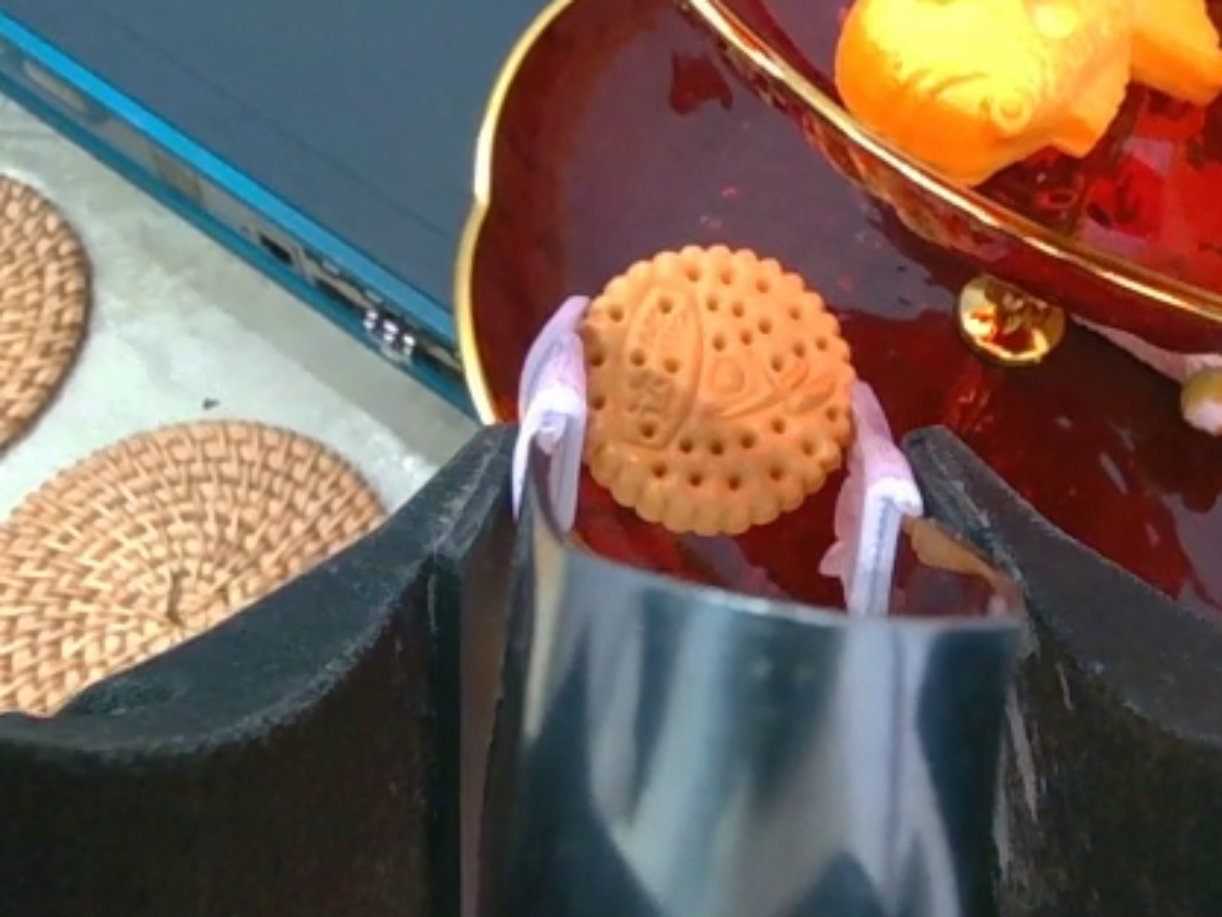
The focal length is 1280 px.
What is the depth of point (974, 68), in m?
0.156
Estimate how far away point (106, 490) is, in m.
0.295
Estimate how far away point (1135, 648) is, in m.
0.083
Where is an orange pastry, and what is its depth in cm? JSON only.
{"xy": [713, 344], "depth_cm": 20.8}
